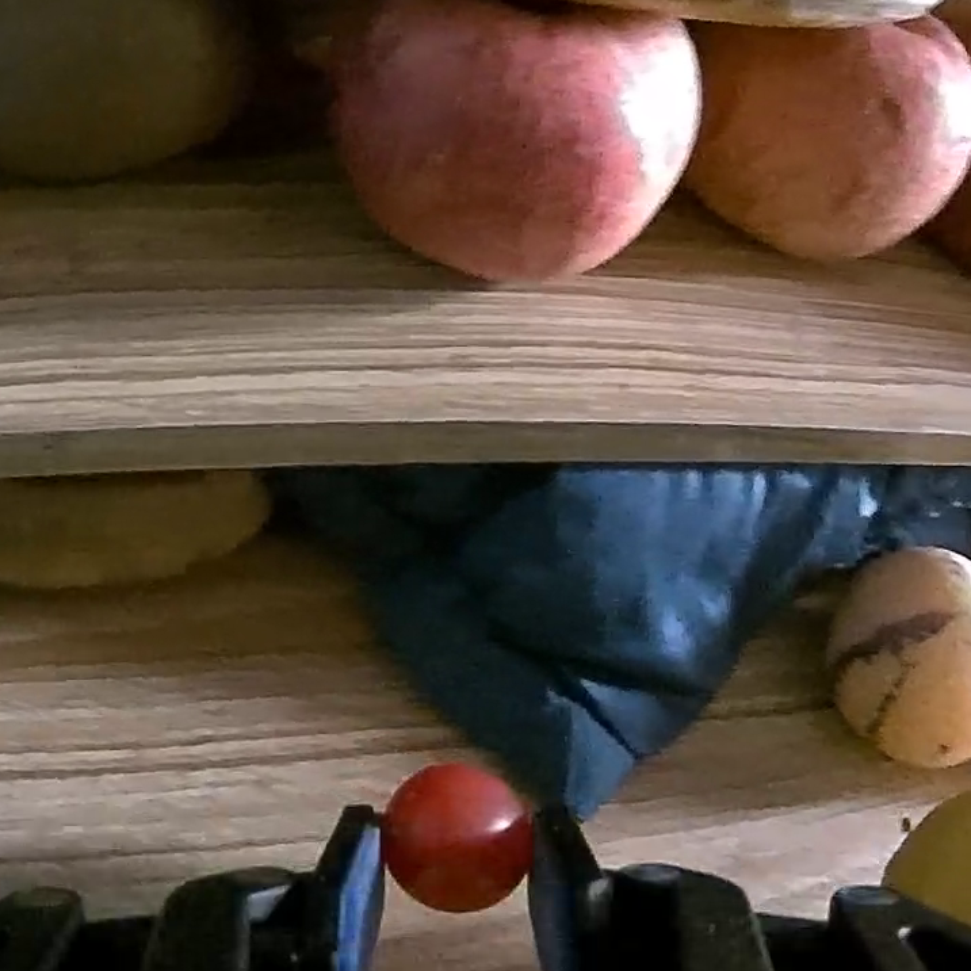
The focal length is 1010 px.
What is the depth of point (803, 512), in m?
0.207
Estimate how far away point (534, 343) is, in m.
0.175
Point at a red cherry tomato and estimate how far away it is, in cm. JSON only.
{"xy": [457, 833], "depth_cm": 13.5}
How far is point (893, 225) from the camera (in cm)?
18.3
